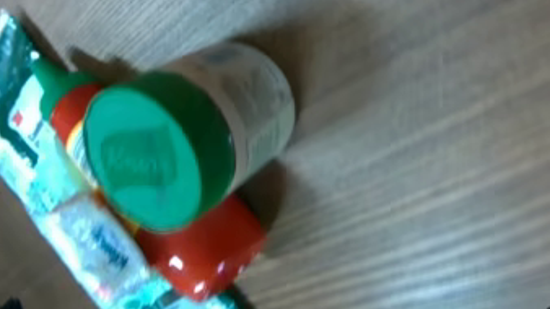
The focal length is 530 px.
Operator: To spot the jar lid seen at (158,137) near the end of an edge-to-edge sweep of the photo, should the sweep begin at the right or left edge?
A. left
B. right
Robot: B
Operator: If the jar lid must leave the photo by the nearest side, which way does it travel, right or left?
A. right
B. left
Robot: B
